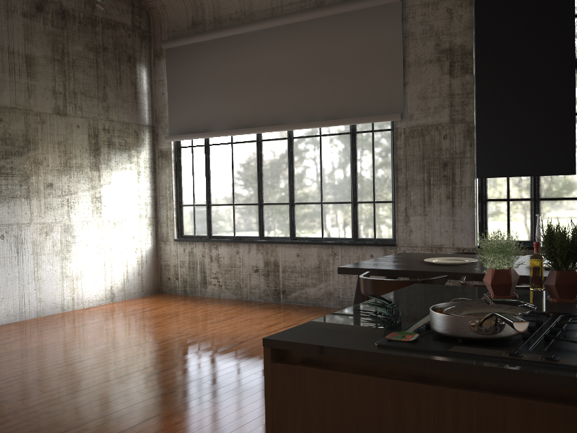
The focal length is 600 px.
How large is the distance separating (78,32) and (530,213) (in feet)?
24.0

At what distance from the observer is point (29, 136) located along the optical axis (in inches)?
354

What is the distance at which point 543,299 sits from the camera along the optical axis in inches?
92.3

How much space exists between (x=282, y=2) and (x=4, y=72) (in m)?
4.19

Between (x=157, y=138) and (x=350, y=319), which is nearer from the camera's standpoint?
(x=350, y=319)

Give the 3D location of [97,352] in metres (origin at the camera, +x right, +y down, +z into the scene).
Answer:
(-2.15, 1.53, 6.86)

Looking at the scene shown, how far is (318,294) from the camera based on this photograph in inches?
366

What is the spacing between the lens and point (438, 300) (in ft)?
7.82

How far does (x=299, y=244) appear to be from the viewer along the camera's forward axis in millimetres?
9465

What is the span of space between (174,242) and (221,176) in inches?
60.7

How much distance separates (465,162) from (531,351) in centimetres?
674

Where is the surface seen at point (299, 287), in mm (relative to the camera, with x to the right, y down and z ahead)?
(179, 1116, 9488)

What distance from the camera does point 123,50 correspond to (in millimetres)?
10481

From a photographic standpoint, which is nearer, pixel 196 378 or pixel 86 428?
pixel 86 428

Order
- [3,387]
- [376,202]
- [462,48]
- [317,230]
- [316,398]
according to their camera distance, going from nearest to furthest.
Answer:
[316,398], [3,387], [462,48], [376,202], [317,230]

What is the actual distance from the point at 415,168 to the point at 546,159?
1719 mm

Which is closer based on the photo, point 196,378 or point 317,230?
point 196,378

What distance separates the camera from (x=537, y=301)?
2305 millimetres

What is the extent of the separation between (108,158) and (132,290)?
2.31 meters

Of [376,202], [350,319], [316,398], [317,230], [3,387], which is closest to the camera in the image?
[316,398]

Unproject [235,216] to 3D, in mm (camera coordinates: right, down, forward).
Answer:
(-892, 1, 10266)

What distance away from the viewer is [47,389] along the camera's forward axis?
18.2ft

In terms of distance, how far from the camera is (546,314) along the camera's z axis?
2.03 metres
